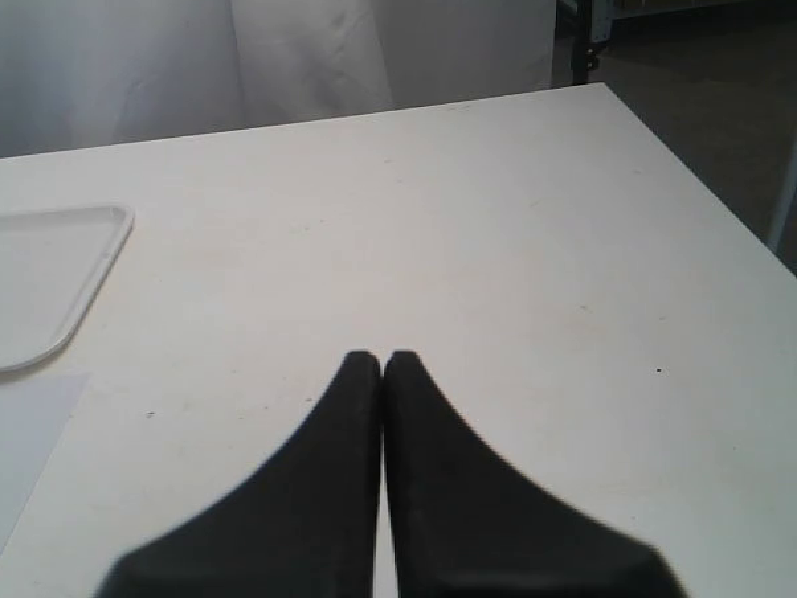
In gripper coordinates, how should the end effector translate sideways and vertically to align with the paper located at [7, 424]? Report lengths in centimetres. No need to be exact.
The gripper should go 20 centimetres to the left and 14 centimetres down.
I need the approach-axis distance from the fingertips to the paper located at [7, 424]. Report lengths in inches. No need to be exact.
8 inches ahead.
